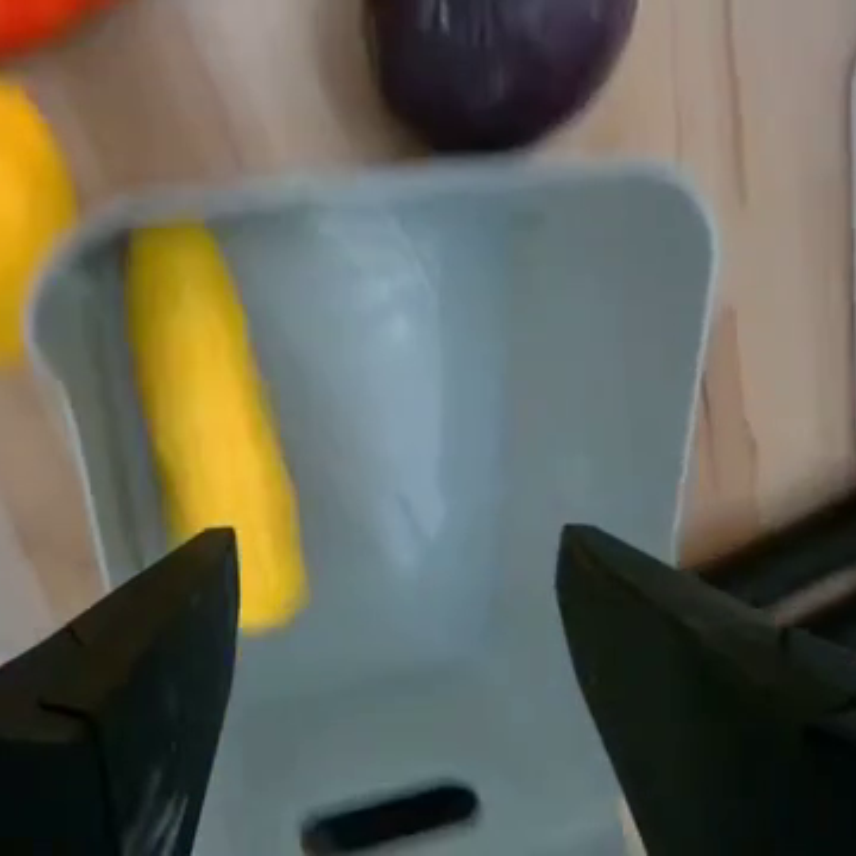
1. Someone facing the camera is told to glance toward the yellow corn cob. With 12 o'clock straight ahead, should they glance nearer 3 o'clock or 9 o'clock?
3 o'clock
2. Pushing the dark purple beet over toward the yellow corn cob: left or right, camera view?
Left
